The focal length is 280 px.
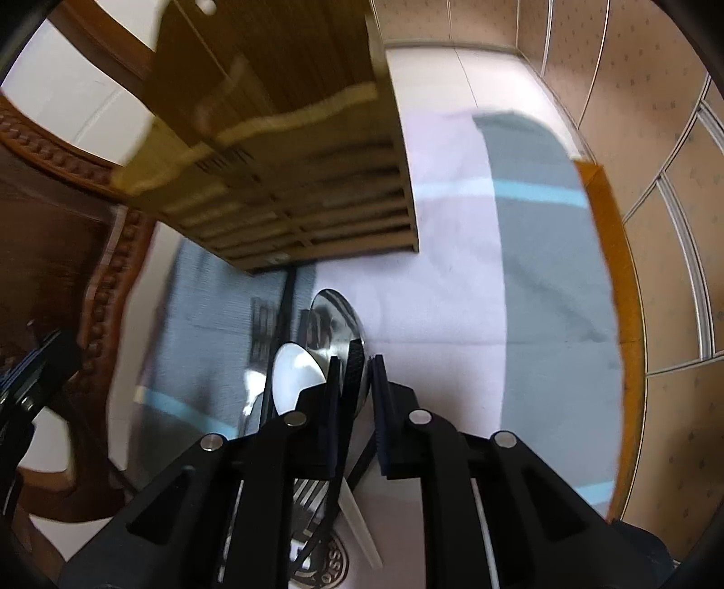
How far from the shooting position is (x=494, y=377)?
0.145 m

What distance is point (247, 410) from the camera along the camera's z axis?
6.99 inches

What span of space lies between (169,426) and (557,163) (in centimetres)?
39.6

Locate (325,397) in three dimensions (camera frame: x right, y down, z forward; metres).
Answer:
(-0.011, 0.034, 0.088)

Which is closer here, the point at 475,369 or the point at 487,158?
the point at 475,369

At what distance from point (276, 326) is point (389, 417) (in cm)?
13.7

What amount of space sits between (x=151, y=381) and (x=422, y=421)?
0.832 ft

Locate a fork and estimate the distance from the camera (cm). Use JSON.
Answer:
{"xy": [260, 335], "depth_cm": 19.4}

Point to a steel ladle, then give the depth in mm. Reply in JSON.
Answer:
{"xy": [335, 317], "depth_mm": 150}

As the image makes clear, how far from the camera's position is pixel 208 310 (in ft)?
0.699

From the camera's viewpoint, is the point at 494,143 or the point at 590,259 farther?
the point at 494,143

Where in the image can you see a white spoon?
[297,376]

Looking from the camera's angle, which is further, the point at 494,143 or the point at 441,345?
the point at 494,143

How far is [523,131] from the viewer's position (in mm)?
183

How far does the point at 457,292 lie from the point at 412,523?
0.149m

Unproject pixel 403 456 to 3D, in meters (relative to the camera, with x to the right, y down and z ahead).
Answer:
(0.011, 0.041, 0.062)

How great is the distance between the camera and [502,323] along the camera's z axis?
6.01 inches

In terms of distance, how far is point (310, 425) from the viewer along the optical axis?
7.3 cm

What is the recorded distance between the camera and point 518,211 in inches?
6.57

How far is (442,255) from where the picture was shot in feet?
0.584

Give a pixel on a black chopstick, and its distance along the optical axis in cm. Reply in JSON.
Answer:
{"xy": [285, 317], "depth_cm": 19.3}
